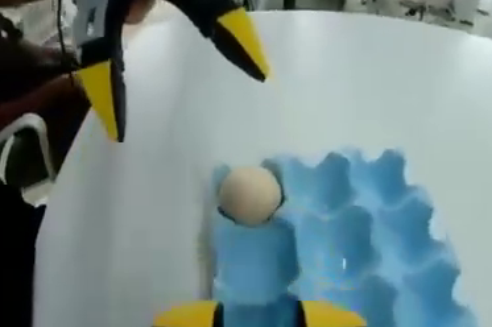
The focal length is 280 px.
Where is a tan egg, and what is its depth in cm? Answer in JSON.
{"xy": [248, 194], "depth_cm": 15.6}
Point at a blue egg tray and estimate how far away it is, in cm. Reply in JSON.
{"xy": [362, 243], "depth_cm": 15.5}
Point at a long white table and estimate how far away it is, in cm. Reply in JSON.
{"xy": [467, 111], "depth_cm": 28.2}
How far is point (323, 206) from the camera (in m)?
0.178
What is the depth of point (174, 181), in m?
0.226
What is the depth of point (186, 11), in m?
0.163
